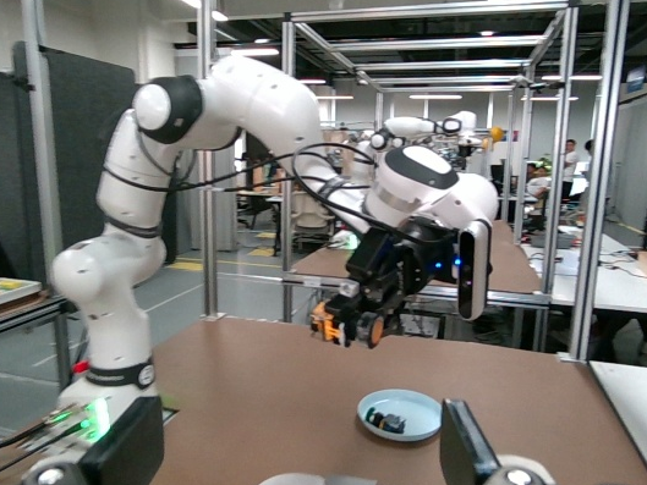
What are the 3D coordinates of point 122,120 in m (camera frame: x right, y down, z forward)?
(-0.331, -0.202, 0.786)

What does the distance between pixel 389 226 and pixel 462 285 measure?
0.356 feet

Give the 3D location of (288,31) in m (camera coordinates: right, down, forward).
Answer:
(-0.160, -0.961, 2.138)

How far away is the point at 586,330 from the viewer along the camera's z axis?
1.284 m

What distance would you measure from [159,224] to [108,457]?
2.708ft

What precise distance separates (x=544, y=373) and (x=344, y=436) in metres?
0.618

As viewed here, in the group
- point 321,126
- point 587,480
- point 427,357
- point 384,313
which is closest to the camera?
point 384,313

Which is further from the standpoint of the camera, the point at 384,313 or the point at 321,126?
the point at 321,126

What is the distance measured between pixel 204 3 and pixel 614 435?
1.550 metres

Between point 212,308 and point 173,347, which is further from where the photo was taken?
point 212,308

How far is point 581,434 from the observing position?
0.962m

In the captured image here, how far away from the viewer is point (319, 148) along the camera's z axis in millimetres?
674

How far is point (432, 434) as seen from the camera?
3.112 feet

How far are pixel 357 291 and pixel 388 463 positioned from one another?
1.572ft

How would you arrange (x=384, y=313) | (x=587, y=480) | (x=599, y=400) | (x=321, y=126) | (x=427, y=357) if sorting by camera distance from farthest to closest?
(x=427, y=357), (x=599, y=400), (x=587, y=480), (x=321, y=126), (x=384, y=313)

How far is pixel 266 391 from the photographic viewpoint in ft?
3.701

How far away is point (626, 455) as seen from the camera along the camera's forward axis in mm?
894

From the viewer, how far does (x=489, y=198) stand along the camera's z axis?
1.951 ft

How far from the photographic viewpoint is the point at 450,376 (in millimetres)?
1208

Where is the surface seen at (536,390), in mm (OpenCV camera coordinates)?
(521, 363, 1140)

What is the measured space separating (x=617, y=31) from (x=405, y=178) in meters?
0.970

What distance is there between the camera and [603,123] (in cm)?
118.9

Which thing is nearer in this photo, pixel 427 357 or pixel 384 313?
pixel 384 313
